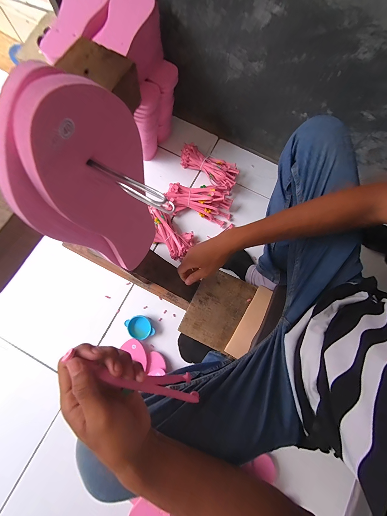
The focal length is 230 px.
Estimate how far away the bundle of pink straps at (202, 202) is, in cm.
74.5
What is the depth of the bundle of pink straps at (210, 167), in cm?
76.6
